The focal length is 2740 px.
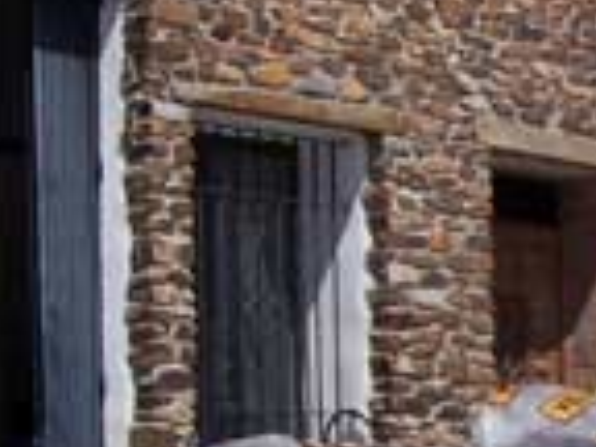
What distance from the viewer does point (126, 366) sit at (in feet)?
39.4

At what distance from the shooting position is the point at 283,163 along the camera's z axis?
13144mm

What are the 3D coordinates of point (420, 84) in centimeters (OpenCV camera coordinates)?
(58, -66, 1313)

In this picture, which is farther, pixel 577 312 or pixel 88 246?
pixel 577 312

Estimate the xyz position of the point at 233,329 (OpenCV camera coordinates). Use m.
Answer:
(-0.30, 0.49, 12.86)

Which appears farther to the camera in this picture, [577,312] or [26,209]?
[577,312]

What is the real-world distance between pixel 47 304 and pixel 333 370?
1.73 meters

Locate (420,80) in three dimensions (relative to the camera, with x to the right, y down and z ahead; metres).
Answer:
(0.58, -0.68, 13.14)

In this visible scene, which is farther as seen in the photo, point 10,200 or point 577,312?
point 577,312

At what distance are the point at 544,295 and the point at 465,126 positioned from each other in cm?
157

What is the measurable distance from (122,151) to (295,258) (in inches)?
54.0

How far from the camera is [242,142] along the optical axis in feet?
42.2

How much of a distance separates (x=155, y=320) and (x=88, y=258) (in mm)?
414

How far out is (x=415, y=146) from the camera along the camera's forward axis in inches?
515

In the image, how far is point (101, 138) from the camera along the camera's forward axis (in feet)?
39.8

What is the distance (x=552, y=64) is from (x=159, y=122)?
265 centimetres

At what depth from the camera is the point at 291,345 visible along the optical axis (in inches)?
515

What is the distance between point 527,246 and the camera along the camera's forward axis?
14.5m

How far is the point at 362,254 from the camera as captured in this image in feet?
42.6

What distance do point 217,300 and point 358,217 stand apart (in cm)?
79

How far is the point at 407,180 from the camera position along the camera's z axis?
13.0 m
